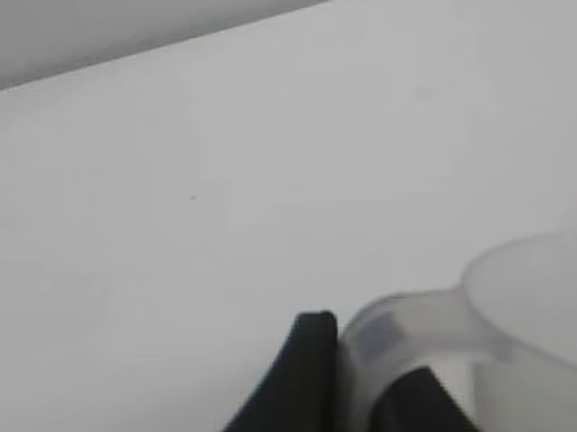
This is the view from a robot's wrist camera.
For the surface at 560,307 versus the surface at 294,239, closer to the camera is the surface at 560,307.
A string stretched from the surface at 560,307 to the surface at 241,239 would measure 101 mm.
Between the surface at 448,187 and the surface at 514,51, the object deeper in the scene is the surface at 514,51.
